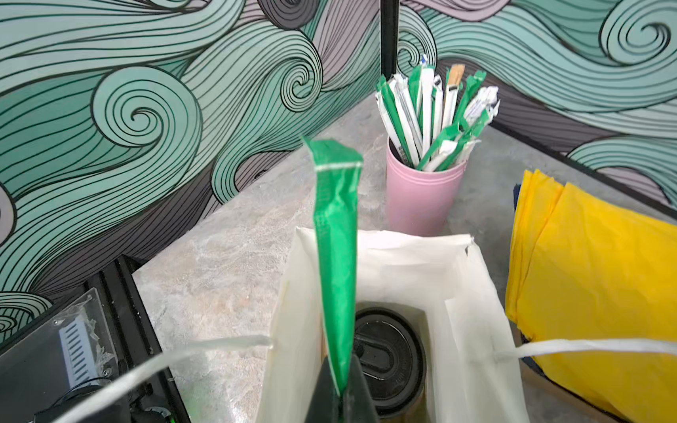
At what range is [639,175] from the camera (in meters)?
0.447

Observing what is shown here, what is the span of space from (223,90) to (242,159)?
0.463 ft

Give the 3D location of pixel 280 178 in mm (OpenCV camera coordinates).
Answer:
(-119, -65, 564)

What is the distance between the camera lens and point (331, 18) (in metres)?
0.545

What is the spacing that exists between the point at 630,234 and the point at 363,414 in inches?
17.28

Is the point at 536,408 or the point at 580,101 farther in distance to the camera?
the point at 580,101

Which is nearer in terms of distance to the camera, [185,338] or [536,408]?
[536,408]

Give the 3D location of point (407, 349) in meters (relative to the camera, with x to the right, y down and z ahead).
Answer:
(0.064, 0.118, 0.242)

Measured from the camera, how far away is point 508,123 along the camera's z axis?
567 mm

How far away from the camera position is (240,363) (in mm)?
388

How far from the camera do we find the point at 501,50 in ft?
1.648

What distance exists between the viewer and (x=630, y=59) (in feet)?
1.254

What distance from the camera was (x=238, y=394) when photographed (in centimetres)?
36.7

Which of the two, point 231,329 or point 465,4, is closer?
point 231,329

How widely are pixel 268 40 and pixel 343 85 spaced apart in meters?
0.225

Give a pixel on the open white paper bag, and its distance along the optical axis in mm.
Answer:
(405, 267), 198 mm

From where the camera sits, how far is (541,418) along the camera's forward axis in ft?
1.013

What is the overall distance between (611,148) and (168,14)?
2.369ft
